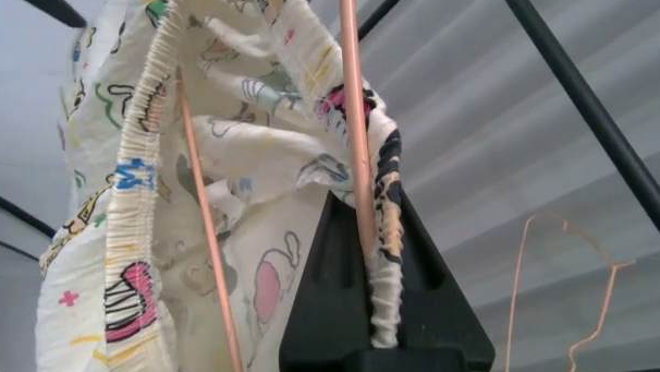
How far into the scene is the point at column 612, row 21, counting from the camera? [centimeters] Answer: That's 89 cm.
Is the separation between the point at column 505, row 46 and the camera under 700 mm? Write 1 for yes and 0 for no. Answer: 0
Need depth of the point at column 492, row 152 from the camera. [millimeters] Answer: It's roughly 1107 mm from the lens.
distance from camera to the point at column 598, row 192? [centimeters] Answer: 91 cm or so.
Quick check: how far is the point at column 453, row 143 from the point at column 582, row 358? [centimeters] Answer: I'd say 72 cm.
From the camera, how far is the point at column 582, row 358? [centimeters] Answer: Around 93 cm.
